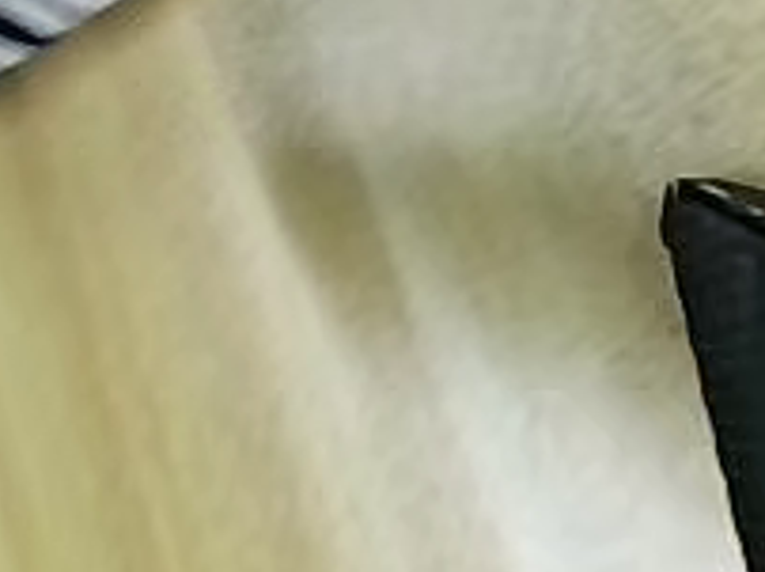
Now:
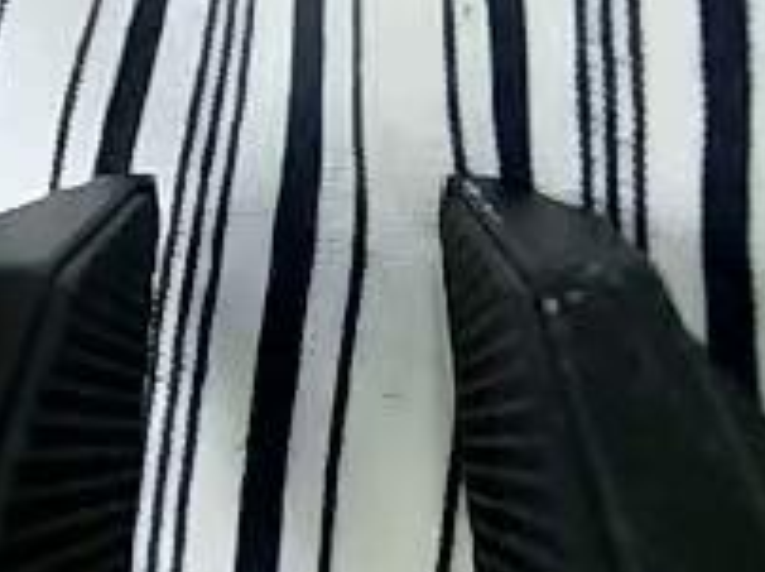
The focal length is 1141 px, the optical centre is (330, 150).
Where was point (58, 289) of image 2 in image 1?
on the gripper
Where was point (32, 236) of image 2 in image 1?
on the gripper
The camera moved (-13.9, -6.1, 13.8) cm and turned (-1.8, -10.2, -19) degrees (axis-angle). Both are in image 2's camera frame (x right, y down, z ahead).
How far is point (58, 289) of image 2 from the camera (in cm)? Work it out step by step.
Same point in image 1: it moves with the camera, so can't triangulate
Estimated depth ≈ 7.1 cm
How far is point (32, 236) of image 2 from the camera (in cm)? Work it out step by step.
Same point in image 1: it moves with the camera, so can't triangulate
Estimated depth ≈ 8.0 cm
